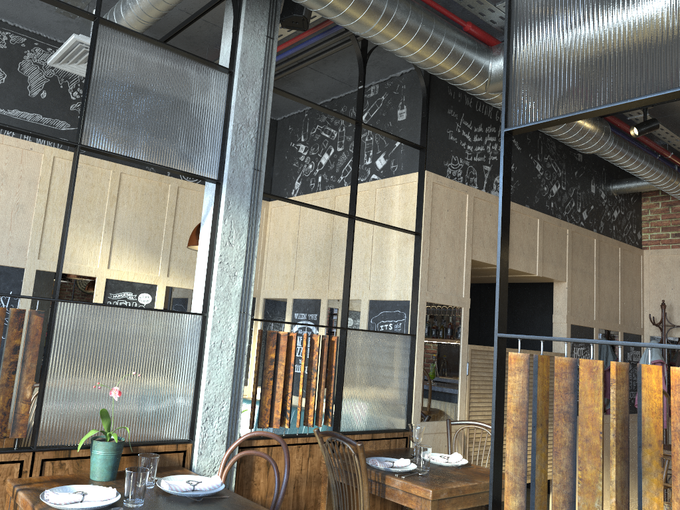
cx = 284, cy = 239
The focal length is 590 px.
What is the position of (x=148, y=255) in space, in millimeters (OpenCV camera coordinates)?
(-1062, 126, 4572)

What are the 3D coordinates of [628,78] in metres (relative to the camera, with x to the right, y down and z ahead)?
(0.97, -0.46, 1.65)

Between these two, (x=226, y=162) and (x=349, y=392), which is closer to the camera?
(x=226, y=162)

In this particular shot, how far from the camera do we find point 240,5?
3.09 metres

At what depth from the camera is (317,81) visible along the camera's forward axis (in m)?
4.58

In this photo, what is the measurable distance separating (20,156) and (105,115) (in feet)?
5.71

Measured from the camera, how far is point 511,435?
174 centimetres

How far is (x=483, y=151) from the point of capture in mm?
4409

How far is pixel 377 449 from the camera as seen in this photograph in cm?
350

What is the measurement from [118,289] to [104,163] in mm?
954

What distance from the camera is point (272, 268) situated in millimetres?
5138

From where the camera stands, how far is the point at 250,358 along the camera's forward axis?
5.09 metres

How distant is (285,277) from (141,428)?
249 centimetres

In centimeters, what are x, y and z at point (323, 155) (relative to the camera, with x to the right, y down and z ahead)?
(33, -71, 487)

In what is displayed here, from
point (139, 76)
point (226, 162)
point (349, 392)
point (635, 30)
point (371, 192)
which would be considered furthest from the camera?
point (371, 192)

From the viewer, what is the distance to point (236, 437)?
285 centimetres

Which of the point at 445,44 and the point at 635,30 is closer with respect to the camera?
the point at 635,30

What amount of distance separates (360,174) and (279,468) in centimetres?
230

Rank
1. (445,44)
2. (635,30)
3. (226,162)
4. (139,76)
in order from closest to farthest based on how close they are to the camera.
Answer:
(635,30)
(139,76)
(226,162)
(445,44)

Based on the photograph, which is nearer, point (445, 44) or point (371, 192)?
point (445, 44)

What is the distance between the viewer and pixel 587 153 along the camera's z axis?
4417 mm

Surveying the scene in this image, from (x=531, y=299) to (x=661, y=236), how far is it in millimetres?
1399

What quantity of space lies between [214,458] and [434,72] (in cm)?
237
